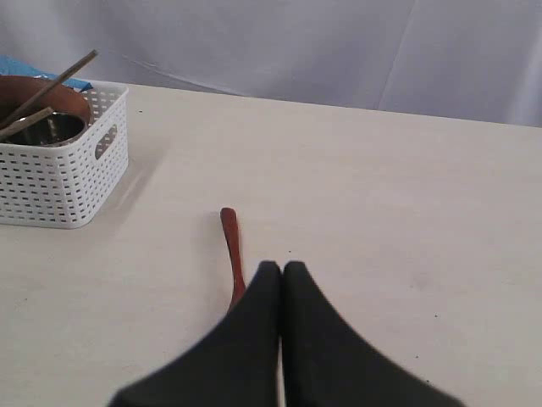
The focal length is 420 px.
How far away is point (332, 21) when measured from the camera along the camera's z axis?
86.7 centimetres

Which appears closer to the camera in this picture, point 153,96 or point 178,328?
point 178,328

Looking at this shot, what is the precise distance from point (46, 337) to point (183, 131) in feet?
1.08

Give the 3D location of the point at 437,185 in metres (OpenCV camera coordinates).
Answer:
(0.199, -0.002, 0.501)

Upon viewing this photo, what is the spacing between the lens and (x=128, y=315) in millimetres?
323

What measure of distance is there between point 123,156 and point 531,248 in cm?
43.9

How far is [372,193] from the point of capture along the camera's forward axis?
477 mm

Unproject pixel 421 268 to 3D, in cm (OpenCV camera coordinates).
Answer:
(13.9, 7.4, 38.5)

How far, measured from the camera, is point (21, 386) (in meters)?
0.27

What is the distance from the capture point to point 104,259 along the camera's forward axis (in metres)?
0.37

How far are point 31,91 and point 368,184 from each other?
363 millimetres

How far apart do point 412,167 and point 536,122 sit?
0.54 m

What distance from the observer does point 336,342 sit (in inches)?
2.97

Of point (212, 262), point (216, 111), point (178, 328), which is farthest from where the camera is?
point (216, 111)

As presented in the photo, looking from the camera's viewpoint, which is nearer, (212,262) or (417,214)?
(212,262)

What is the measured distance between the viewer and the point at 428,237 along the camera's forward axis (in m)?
0.42

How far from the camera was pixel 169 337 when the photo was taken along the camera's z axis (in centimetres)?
30.9

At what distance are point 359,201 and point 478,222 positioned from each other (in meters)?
0.12

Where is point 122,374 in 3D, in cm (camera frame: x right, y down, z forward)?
(-10.0, 12.6, 28.4)

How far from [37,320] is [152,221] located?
132mm

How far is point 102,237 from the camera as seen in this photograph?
391 mm

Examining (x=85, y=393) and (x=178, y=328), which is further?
(x=178, y=328)

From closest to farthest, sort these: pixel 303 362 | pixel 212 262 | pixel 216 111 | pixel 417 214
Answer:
pixel 303 362 → pixel 212 262 → pixel 417 214 → pixel 216 111
